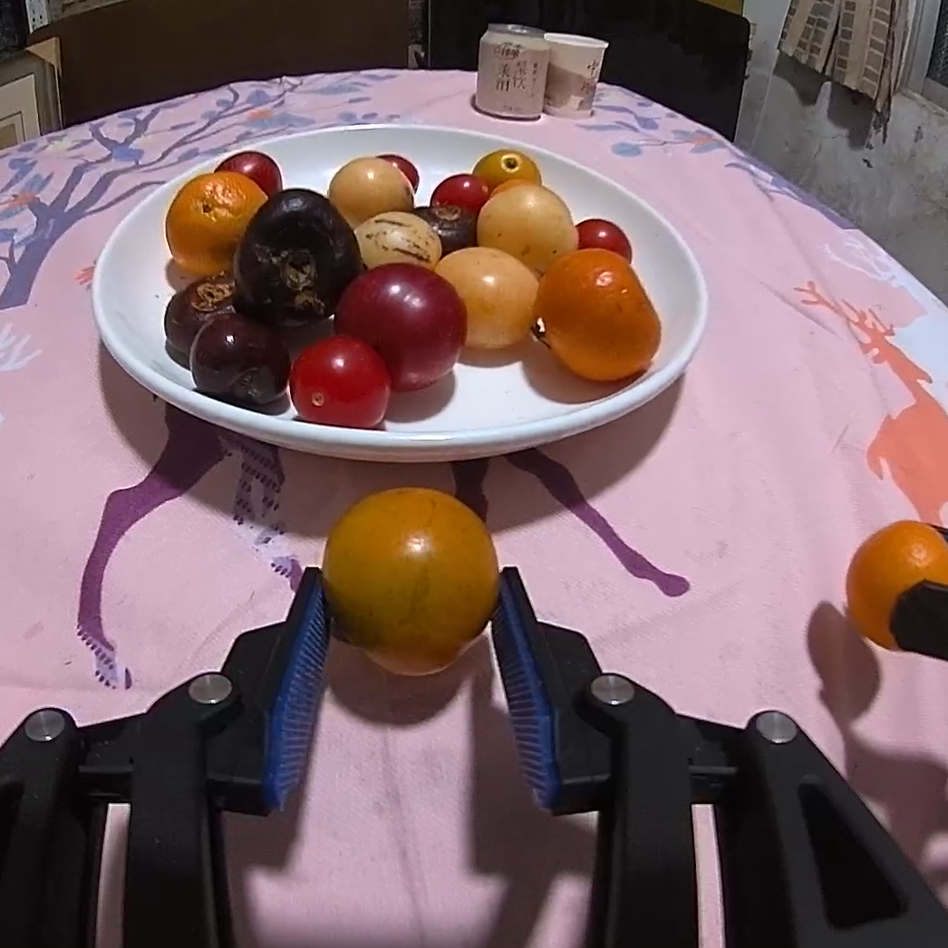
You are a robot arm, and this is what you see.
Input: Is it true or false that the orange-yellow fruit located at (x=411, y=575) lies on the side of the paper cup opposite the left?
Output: false
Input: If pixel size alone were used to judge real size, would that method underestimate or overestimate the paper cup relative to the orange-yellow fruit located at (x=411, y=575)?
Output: underestimate
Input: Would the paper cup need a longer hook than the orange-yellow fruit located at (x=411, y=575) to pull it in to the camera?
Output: yes
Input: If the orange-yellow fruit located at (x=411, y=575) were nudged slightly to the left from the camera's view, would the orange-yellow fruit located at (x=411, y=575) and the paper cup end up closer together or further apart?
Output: further apart
